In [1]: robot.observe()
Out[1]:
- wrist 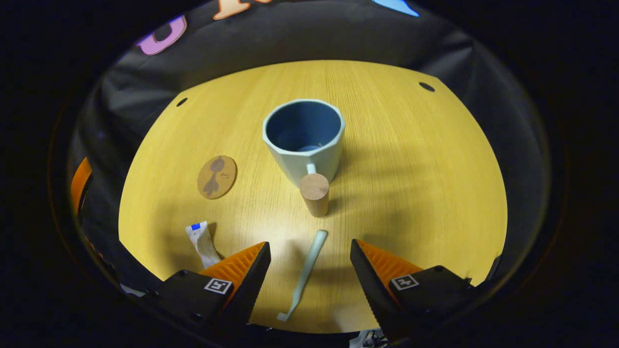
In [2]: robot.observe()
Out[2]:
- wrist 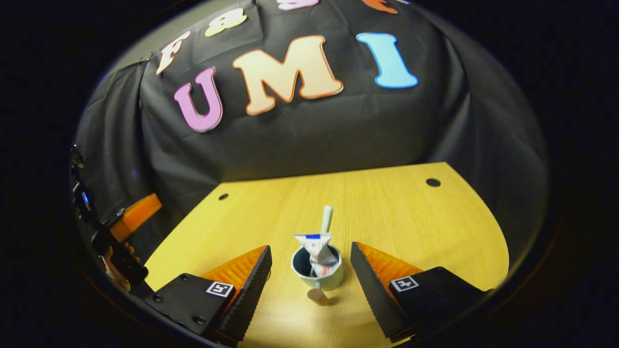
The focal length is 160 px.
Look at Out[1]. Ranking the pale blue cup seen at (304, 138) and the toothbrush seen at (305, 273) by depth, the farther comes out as the pale blue cup.
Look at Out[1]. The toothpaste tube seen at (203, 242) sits six inches from the camera.
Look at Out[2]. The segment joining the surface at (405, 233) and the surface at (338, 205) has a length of eight inches.
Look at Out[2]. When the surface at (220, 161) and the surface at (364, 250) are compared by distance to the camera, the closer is the surface at (364, 250).
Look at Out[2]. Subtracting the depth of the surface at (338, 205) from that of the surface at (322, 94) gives three inches.
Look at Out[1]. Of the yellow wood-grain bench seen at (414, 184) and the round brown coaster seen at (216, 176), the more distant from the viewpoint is the round brown coaster.
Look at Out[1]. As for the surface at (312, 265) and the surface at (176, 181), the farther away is the surface at (176, 181).
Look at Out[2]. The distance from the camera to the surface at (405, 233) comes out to ten inches.
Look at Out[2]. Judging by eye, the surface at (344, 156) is twenty-three inches from the camera.
